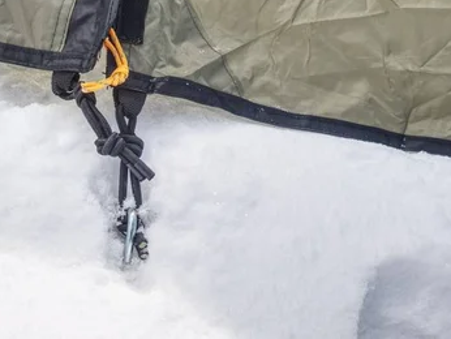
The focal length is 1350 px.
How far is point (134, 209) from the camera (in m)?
1.325
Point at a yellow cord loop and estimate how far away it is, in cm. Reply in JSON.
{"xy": [117, 71], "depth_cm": 132.3}
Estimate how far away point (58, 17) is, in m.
1.311
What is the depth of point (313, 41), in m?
1.334
